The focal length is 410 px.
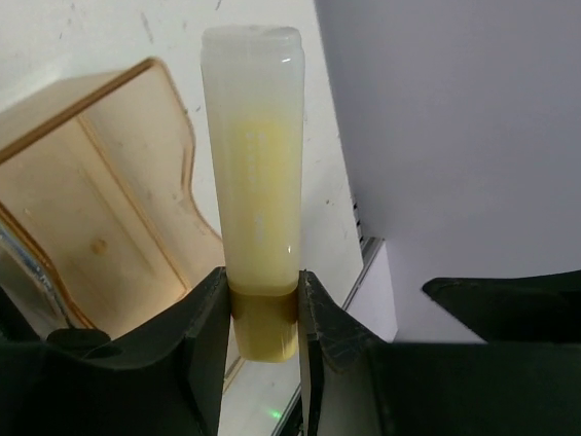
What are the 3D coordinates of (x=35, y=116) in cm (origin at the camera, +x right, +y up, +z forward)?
(-11.4, 4.5, 17.7)

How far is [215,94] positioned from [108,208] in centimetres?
14.5

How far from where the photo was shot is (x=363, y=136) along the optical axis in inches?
19.58

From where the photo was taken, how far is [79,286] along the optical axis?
0.670ft

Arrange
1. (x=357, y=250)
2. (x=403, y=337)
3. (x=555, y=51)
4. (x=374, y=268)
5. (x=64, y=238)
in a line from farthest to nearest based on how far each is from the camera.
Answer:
(x=403, y=337) → (x=374, y=268) → (x=357, y=250) → (x=555, y=51) → (x=64, y=238)

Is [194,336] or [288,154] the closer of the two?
[194,336]

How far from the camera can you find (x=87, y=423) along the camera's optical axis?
0.04 metres

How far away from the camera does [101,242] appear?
21.3 cm

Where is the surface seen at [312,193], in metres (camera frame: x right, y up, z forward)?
(0.021, 0.024, 0.403)

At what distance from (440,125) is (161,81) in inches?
12.68

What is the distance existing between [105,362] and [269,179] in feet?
0.20

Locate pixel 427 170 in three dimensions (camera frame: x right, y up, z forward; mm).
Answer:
(164, 57, 492)

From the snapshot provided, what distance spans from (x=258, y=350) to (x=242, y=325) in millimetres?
14

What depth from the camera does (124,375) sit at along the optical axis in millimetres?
46

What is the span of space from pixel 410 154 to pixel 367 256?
157 millimetres

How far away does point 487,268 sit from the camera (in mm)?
549

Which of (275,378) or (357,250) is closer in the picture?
(275,378)

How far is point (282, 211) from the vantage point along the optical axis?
114 mm

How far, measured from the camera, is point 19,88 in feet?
0.56

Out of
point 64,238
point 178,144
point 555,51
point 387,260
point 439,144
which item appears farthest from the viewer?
point 387,260

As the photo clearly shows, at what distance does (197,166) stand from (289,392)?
273 mm

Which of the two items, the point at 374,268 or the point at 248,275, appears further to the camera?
the point at 374,268

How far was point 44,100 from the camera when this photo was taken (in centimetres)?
18.0
